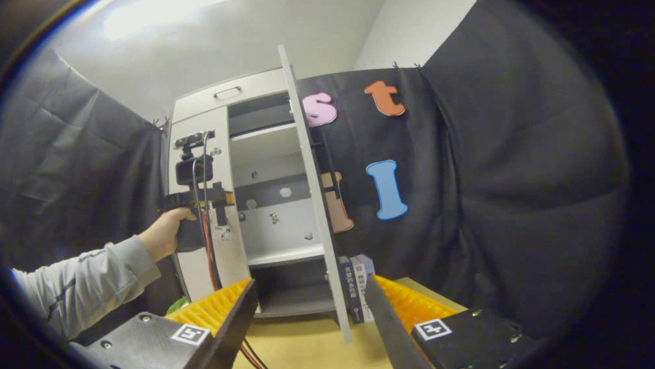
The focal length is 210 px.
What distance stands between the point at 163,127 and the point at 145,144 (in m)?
0.21

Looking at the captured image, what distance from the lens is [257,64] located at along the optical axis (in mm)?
2015

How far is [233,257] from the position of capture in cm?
54.4

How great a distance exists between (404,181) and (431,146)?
26.8cm

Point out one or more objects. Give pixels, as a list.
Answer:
- tan floor [307,358]

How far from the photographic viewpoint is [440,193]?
96.8 centimetres

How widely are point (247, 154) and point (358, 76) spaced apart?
2.833 feet

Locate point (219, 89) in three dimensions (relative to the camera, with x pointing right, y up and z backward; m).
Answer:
(-0.426, 0.446, -0.684)

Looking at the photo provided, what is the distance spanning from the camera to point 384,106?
1.05 m

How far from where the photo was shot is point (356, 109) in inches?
41.70

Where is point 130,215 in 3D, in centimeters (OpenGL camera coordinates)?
(-95.0, -15.8, -66.0)

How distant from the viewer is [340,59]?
91.47 inches

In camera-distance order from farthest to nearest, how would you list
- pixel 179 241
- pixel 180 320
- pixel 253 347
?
pixel 253 347, pixel 179 241, pixel 180 320

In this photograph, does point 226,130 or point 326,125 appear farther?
point 326,125

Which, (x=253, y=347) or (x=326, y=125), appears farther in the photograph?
(x=326, y=125)

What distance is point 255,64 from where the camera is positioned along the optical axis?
200.4 centimetres

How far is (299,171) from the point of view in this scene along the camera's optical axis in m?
0.92

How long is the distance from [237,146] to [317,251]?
0.51 m
